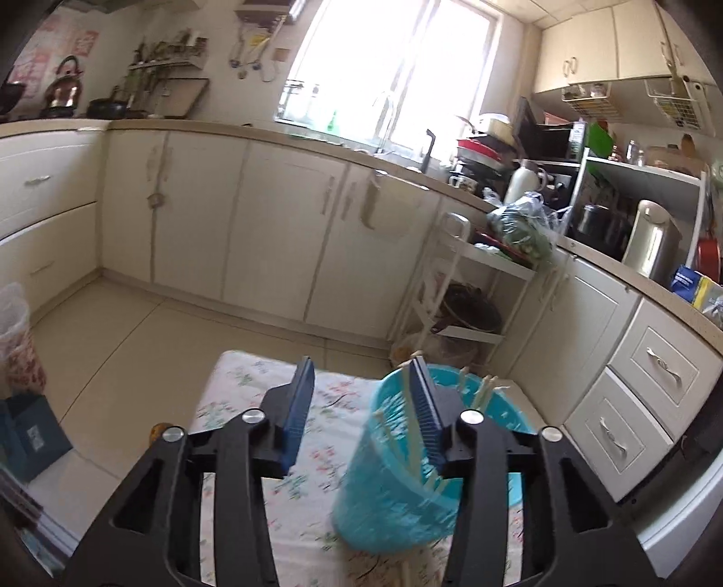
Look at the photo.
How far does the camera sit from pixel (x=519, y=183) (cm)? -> approximately 101.3 cm
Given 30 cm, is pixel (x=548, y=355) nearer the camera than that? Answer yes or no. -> no
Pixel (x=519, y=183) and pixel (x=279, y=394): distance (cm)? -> approximately 128.8 cm
